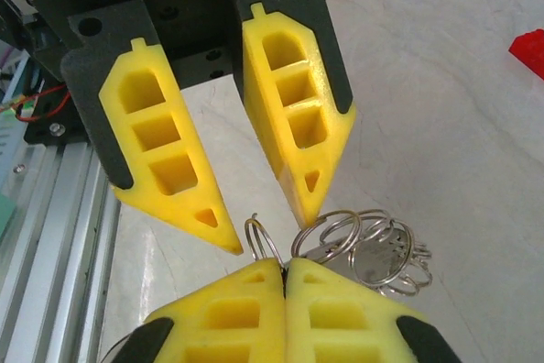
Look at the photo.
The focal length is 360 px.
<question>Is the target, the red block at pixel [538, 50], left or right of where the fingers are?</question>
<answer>right</answer>
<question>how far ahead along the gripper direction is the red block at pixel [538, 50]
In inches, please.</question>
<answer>12.6</answer>
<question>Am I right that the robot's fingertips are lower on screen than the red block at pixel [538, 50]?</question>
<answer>yes</answer>
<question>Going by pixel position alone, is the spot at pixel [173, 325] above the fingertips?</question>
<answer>no</answer>
